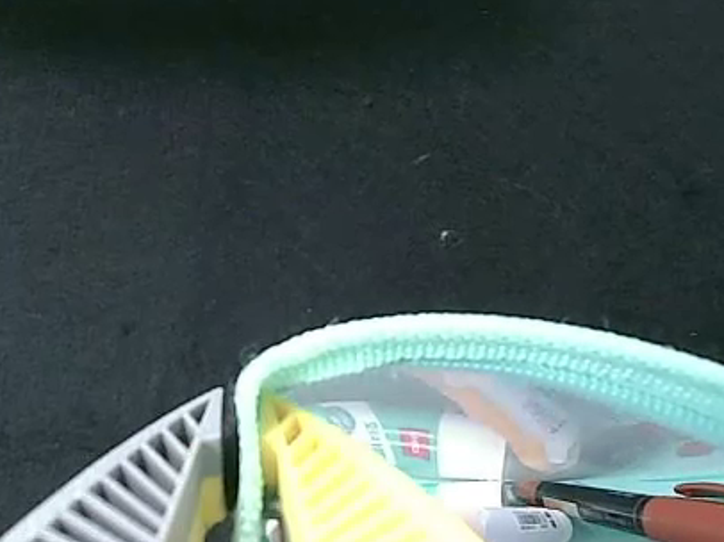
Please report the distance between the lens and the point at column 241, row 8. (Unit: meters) Roughly 0.437 meters from the viewpoint.
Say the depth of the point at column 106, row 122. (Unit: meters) About 0.405 meters from the camera.
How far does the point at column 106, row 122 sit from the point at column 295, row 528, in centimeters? That's roughly 33.8 centimeters.
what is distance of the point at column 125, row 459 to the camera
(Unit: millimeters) Roughly 116 millimeters from the viewpoint.
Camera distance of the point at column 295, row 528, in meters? 0.111 meters from the camera.
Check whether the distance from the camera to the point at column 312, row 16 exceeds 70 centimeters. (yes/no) no
